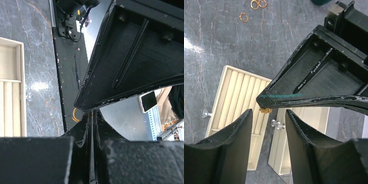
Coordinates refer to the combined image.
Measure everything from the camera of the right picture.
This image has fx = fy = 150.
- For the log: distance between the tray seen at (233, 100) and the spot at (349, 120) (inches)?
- approximately 18.2 in
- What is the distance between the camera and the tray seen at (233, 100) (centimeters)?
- approximately 34.8 cm
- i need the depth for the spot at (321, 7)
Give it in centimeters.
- approximately 49.8 cm
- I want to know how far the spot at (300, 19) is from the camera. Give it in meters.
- approximately 0.456 m
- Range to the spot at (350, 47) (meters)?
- approximately 0.116 m
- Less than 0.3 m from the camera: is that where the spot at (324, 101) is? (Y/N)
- Y
